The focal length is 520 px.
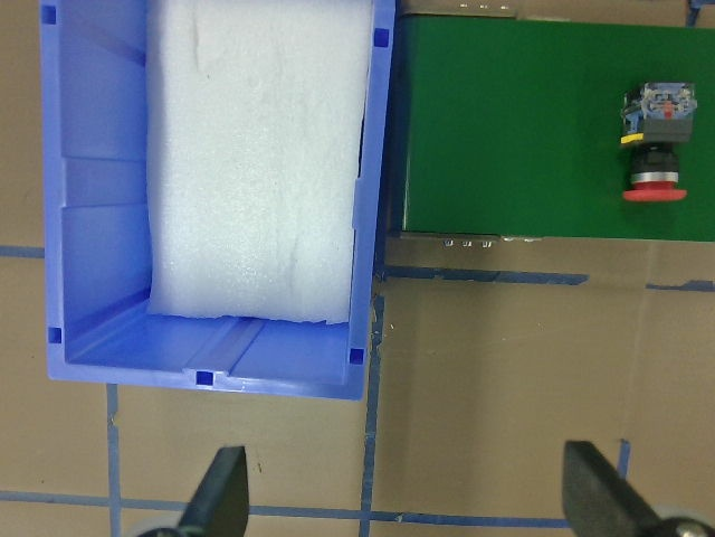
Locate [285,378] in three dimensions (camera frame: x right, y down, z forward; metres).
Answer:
(-0.048, 0.069, 0.333)

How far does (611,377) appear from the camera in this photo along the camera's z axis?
0.474 metres

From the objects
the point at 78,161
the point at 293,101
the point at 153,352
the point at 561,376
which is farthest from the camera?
the point at 561,376

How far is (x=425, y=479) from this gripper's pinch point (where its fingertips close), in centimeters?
36.2

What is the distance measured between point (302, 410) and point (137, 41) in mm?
335

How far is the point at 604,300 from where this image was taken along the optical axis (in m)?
0.462

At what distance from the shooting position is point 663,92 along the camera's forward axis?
0.350 metres

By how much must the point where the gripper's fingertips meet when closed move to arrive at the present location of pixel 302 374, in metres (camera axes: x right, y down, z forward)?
(-0.051, 0.011, 0.180)

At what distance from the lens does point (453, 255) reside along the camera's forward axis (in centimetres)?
45.5

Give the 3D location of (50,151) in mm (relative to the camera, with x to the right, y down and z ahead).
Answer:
(-185, -71, 309)

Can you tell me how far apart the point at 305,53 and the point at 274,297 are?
0.193 m

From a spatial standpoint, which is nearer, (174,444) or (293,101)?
(293,101)

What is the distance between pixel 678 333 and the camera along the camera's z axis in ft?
1.534

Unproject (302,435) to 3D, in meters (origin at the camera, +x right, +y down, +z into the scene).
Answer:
(-0.054, 0.154, 0.484)

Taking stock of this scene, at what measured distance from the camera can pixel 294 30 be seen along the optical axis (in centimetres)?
39.6

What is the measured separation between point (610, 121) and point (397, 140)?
0.152 meters

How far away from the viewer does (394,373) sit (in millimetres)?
473

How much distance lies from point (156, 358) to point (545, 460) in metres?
0.361

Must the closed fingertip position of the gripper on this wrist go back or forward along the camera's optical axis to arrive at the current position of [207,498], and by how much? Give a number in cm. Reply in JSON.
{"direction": "back", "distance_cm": 4.3}

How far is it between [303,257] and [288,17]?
18.5 cm

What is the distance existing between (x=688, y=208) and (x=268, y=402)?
1.244 ft

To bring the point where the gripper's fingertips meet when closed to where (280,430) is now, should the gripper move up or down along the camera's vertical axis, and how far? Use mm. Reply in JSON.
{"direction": "down", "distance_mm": 91}

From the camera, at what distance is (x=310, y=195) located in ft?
1.361

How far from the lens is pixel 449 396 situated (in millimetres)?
477

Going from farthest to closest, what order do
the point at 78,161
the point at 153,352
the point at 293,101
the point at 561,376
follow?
the point at 561,376
the point at 293,101
the point at 153,352
the point at 78,161

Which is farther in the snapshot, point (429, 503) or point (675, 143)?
point (429, 503)

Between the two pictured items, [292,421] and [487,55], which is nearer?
[487,55]
